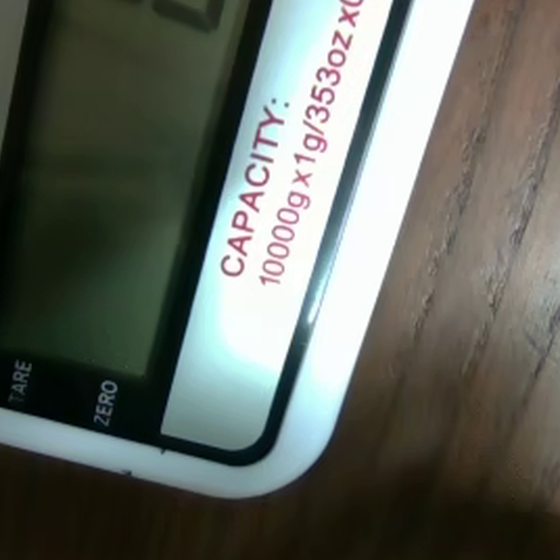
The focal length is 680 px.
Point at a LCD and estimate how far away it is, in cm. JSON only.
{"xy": [120, 134], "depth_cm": 7.6}
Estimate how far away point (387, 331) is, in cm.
9.6
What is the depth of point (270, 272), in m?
0.08
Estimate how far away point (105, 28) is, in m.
0.07
